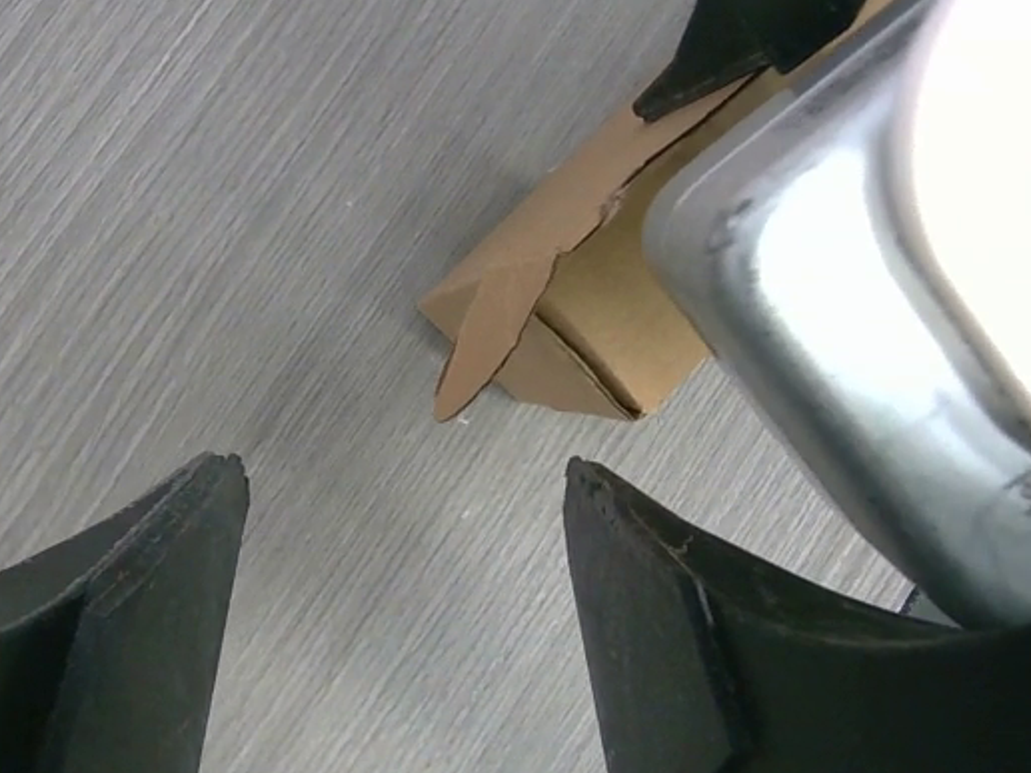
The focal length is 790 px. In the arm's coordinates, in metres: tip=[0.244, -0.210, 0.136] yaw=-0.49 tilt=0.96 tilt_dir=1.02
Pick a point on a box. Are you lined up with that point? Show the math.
Box: pixel (624, 354)
Spot straight below the gripper: (377, 461)
Error right in the picture ≈ 0.054 m
Error up in the picture ≈ 0.026 m
Picture right, in the arm's axes = (cos(yaw), sin(yaw)) = (cos(-0.49), sin(-0.49)) = (0.882, -0.471)
Picture up, in the arm's axes = (-sin(yaw), cos(yaw)) = (0.471, 0.882)
Move = error right × picture right + error up × picture up = 0.054 × (0.882, -0.471) + 0.026 × (0.471, 0.882) = (0.060, -0.003) m
New position = tip + move = (0.244, -0.210) + (0.060, -0.003) = (0.304, -0.213) m
Distance to move = √(0.060² + (-0.003)²) = 0.060 m
Lined up (within 0.02 m)? 0.060 ≥ 0.02, so no
